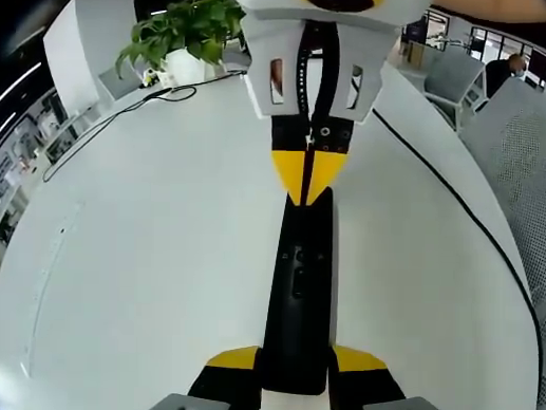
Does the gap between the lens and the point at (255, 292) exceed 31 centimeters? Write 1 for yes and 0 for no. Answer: 0
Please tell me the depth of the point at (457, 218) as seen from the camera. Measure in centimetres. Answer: 15.7 centimeters
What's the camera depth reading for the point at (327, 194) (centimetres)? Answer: 17.2 centimeters
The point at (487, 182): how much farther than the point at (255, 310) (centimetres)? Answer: 4.8 centimeters
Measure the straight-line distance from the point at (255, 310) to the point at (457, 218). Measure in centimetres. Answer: 19.6 centimeters
